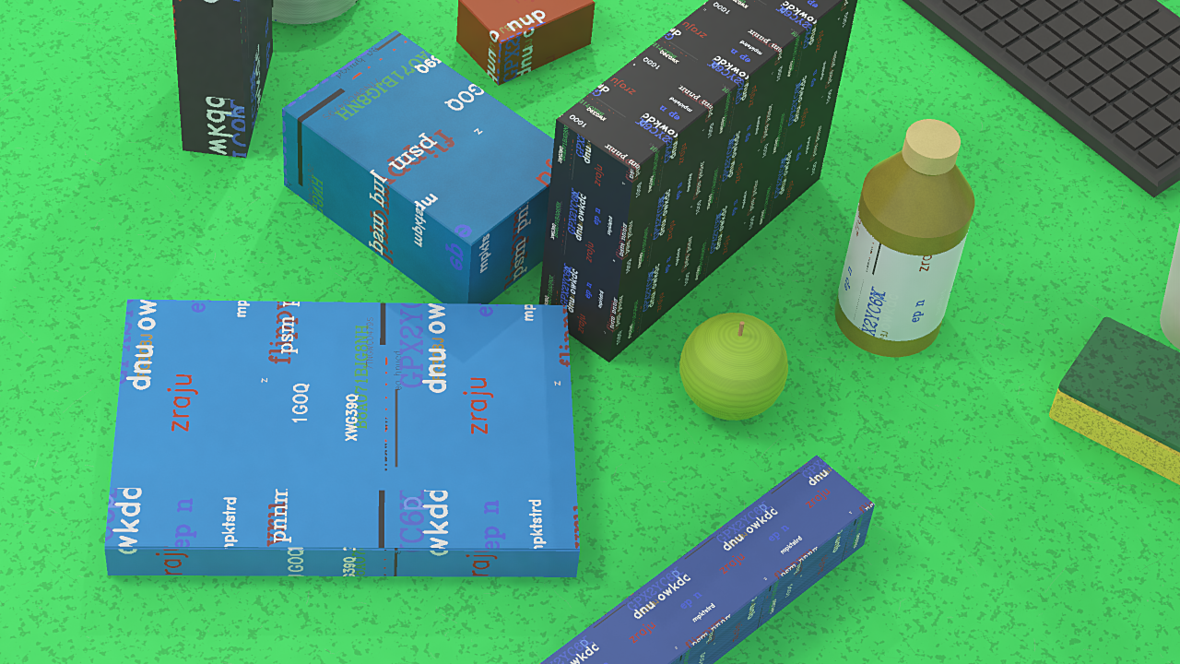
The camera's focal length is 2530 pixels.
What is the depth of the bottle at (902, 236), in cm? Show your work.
True size ≈ 6.2 cm
Edges: (854, 224), (961, 251)
Apparent size = √((961 - 854)² + (251 - 224)²) = 110 px
Distance = focal length · true size / apparent size = 2530 · 6.2 / 110 = 142.6 cm
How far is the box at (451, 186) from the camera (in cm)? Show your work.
True size ≈ 16.6 cm
Edges: (316, 86), (542, 254)
Apparent size = √((542 - 316)² + (254 - 86)²) = 282 px
Distance = focal length · true size / apparent size = 2530 · 16.6 / 282 = 148.9 cm
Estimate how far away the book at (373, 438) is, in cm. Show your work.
True size ≈ 24.9 cm
Edges: (114, 437), (573, 440)
Apparent size = √((573 - 114)² + (440 - 437)²) = 459 px
Distance = focal length · true size / apparent size = 2530 · 24.9 / 459 = 137.2 cm
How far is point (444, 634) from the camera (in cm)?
133.0
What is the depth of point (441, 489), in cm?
135.9
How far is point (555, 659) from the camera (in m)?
1.28
